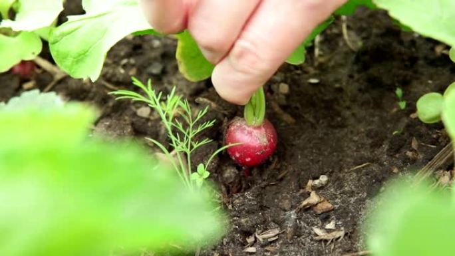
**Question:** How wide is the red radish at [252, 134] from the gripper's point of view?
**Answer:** 2.6 centimeters, roughly.

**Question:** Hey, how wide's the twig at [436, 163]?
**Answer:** 0.5 centimeters

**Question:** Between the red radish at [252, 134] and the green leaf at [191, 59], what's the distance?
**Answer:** Somewhere around 4.9 centimeters.

